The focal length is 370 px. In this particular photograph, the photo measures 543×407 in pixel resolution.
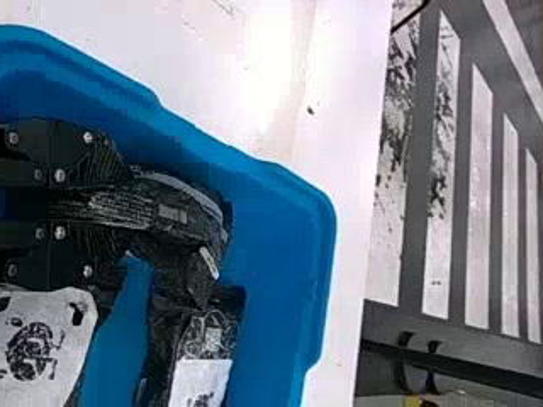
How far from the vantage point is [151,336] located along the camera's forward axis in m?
0.229

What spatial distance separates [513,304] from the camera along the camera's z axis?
3.665 metres

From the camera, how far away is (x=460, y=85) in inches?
120.14

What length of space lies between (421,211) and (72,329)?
7.873 ft

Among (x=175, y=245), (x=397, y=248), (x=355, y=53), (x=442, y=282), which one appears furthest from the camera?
(x=442, y=282)

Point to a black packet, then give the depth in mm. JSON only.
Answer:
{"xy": [179, 211], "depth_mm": 195}

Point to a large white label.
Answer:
(22, 348)

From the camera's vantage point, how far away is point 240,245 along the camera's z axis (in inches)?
11.73

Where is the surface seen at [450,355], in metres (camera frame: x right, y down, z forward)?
(1.190, 1.014, 2.526)

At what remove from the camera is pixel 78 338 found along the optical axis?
7.11 inches

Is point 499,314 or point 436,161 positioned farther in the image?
point 499,314

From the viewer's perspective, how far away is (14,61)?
0.142 meters

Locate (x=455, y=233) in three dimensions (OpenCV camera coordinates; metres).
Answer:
(1.323, 0.214, 2.736)

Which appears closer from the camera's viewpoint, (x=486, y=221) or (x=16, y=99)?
(x=16, y=99)

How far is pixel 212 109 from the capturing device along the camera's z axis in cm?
29.9

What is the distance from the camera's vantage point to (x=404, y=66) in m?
2.337

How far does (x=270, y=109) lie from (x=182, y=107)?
0.097 metres

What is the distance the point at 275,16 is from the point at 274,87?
74 mm
